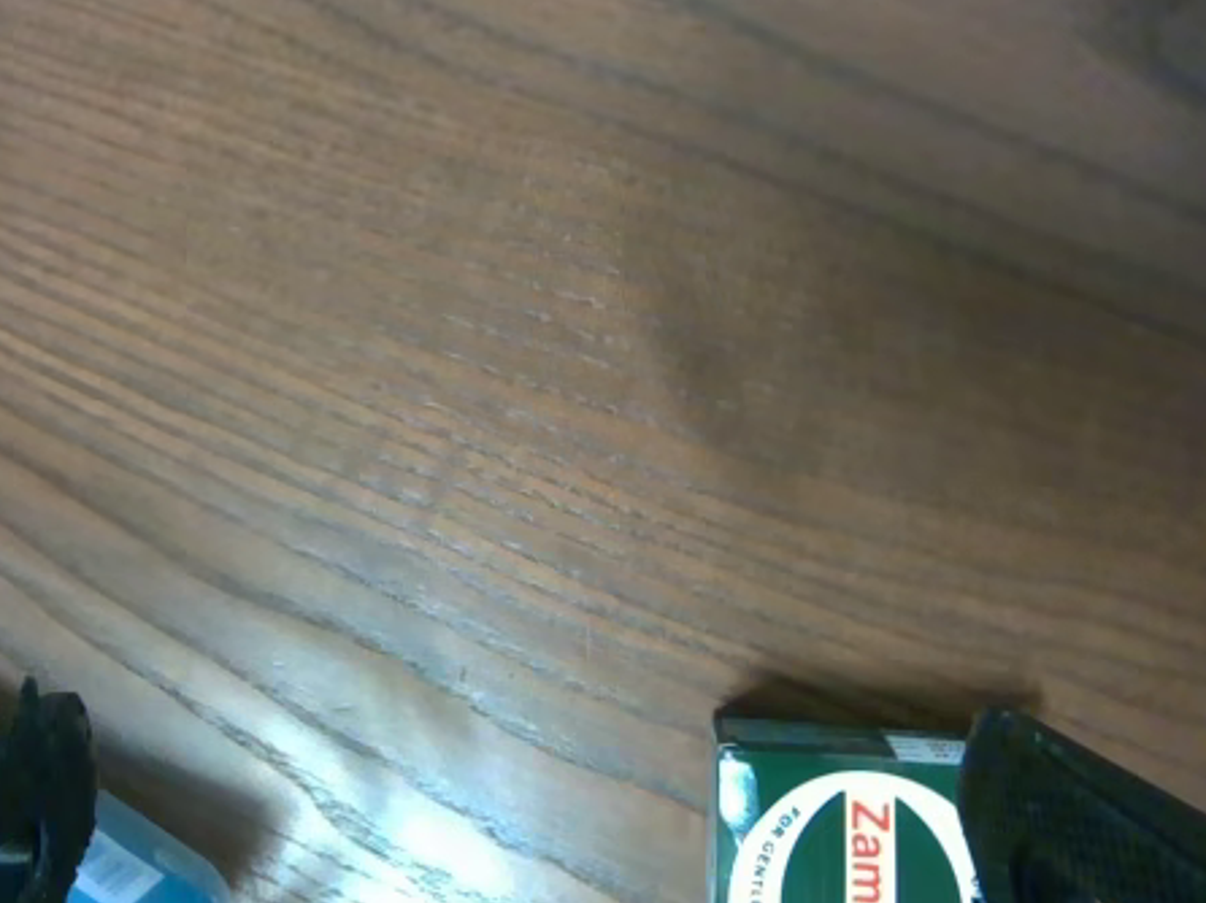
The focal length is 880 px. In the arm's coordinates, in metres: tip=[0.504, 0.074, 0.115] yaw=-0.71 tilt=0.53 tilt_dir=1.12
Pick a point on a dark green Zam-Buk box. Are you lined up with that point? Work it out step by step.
Dark green Zam-Buk box: at (842, 861)
Where the gripper would land: (599, 631)
Gap right in the picture ~ 0.053 m
Gap up in the picture ~ -0.043 m
Picture right, in the arm's axes = (cos(yaw), sin(yaw)) = (cos(-0.71), sin(-0.71)) = (0.758, -0.652)
Picture up, in the arm's axes = (-sin(yaw), cos(yaw)) = (0.652, 0.758)
Move = gap right * picture right + gap up * picture up = 0.053 * (0.758, -0.652) + (-0.043) * (0.652, 0.758) = (0.012, -0.067) m
Goal = tip + move = (0.504, 0.074) + (0.012, -0.067) = (0.516, 0.007) m
Length of the move = sqrt(0.012**2 + (-0.067)**2) = 0.068 m
Lined up (within 0.02 m)? 0.068 >= 0.02, so no
